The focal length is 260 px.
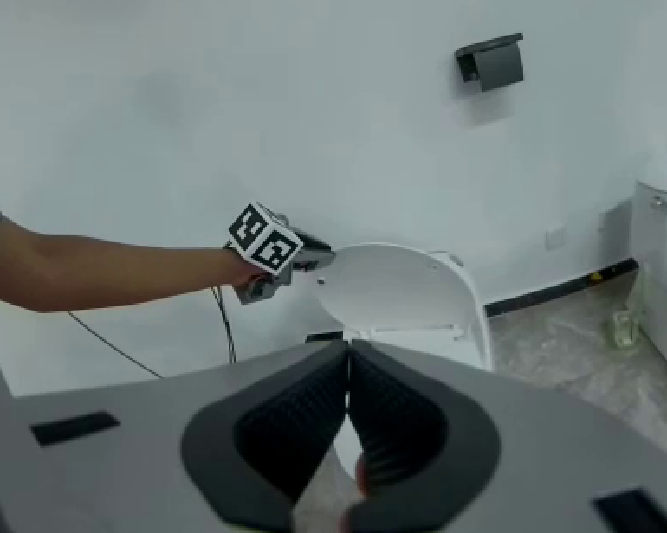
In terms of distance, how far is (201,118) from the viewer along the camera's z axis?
0.810 metres

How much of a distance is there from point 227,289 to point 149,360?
27.40 inches

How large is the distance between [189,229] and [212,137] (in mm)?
459

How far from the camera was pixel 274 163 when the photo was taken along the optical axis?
34.47 inches

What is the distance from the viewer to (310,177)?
0.883m

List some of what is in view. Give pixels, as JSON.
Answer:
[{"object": "lid", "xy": [404, 288]}]

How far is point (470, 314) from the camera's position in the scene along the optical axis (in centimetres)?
65.1

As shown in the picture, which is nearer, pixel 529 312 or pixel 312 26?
pixel 312 26

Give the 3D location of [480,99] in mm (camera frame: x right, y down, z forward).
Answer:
(444, -484, 610)

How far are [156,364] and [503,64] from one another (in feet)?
6.113

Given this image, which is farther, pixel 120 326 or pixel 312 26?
pixel 120 326

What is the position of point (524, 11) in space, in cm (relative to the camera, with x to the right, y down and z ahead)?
(54.8, -69.8, 41.2)

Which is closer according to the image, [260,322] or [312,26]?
[312,26]

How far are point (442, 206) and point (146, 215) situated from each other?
1.302 meters

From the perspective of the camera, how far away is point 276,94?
72.0 cm

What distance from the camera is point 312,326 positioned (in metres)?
1.391

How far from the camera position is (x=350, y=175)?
2.792 feet

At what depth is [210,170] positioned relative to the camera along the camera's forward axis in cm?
93.7
